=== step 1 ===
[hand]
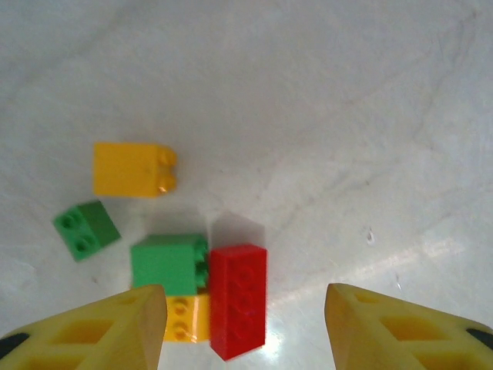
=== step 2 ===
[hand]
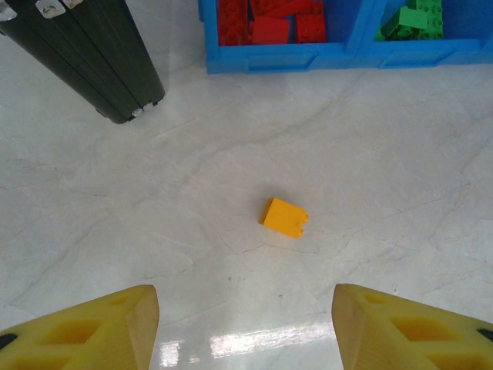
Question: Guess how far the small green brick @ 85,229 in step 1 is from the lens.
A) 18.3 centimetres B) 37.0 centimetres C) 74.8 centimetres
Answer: A

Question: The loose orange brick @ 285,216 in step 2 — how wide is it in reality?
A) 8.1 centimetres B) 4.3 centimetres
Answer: B

